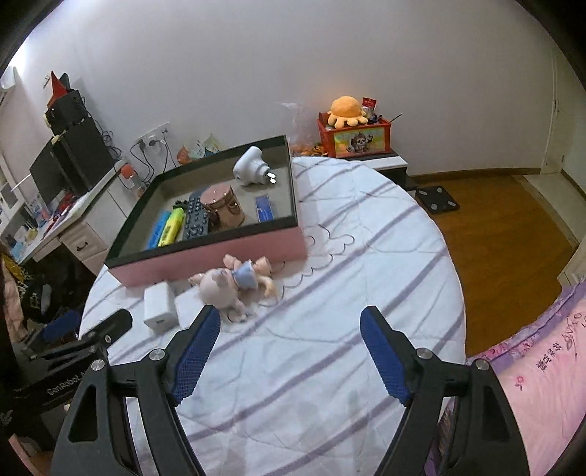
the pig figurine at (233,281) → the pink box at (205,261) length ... 2.1 in.
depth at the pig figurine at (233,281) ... 8.4 in.
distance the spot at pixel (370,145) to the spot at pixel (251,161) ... 32.7 in.
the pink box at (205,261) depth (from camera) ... 9.6 in.
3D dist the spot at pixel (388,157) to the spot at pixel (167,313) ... 42.3 in.
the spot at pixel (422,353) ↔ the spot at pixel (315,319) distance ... 5.2 in.
